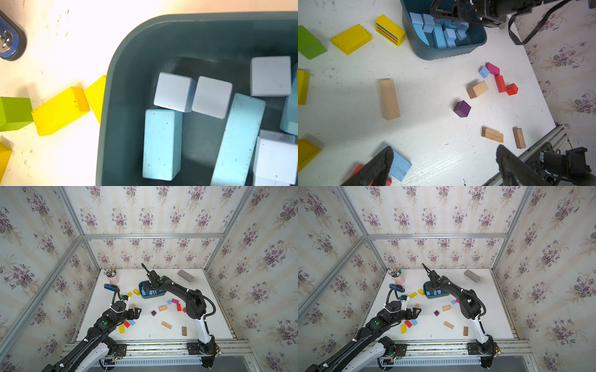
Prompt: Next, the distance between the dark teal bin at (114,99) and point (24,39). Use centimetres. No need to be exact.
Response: 20

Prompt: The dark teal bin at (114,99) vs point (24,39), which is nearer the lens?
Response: dark teal bin at (114,99)

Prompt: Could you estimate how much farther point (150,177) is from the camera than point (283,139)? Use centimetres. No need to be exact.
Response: 4

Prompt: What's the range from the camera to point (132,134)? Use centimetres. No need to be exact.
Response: 18

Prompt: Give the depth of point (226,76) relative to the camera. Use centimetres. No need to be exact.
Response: 18

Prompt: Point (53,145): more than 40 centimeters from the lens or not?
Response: Nope

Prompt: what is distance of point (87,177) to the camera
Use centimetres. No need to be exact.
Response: 24

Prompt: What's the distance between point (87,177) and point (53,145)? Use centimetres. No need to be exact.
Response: 6

